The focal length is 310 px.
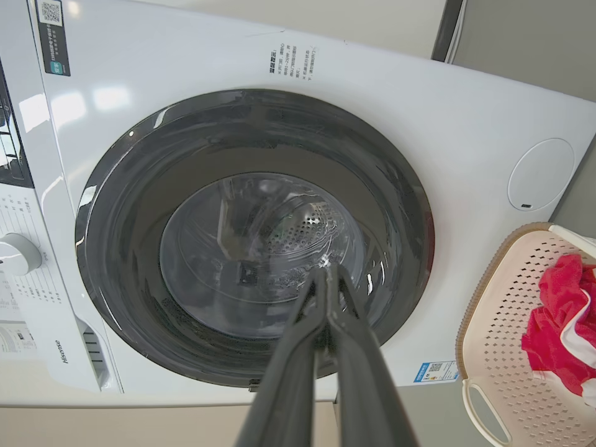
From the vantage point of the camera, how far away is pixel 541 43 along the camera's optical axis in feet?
1.486

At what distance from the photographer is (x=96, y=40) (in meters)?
0.308

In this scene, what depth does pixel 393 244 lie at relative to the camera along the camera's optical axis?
41.9 cm

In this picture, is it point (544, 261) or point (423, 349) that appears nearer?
point (544, 261)

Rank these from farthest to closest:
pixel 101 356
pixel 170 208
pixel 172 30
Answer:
pixel 101 356 > pixel 170 208 > pixel 172 30

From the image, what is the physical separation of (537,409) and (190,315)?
0.543m

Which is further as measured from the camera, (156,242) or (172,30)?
(156,242)

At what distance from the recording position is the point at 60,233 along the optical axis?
0.429 m

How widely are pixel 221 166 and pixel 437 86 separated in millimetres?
258

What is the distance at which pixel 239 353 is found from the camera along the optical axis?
0.542 meters

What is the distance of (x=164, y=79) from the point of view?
1.050ft

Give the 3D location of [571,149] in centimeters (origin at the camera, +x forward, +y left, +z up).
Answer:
(36.1, -35.6, 9.6)

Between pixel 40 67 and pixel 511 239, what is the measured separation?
574mm

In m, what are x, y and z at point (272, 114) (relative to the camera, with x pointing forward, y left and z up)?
(0.324, 0.027, 0.114)

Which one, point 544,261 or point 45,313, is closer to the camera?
point 544,261

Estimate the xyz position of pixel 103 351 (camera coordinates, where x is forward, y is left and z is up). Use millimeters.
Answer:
(550, 337, -222)

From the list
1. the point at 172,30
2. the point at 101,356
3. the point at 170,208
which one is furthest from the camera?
the point at 101,356

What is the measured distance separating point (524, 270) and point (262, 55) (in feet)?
1.381

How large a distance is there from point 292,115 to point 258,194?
0.145m

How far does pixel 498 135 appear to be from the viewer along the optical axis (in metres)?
0.350

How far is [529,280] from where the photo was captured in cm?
38.9

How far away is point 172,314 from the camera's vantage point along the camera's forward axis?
495 millimetres

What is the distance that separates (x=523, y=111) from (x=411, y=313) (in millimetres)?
328
